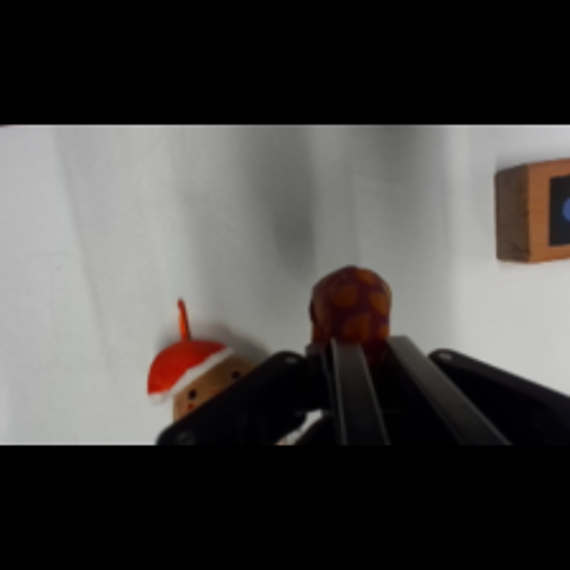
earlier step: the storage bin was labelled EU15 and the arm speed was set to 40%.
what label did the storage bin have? the storage bin was labelled EU15.
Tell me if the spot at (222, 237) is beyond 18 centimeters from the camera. yes
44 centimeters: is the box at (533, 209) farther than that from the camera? no
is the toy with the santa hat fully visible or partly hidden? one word hidden
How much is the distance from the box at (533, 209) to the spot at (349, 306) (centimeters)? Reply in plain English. The real-world distance between the box at (533, 209) and the spot at (349, 306) is approximately 25.2 centimeters.
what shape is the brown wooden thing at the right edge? it's blocky, like a cube or box with flat sides.
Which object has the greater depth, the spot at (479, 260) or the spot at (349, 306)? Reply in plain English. Between the spot at (479, 260) and the spot at (349, 306), the more distant from the lens is the spot at (479, 260).
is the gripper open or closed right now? it's mostly closed, with its fingers around the patterned red and orange object.
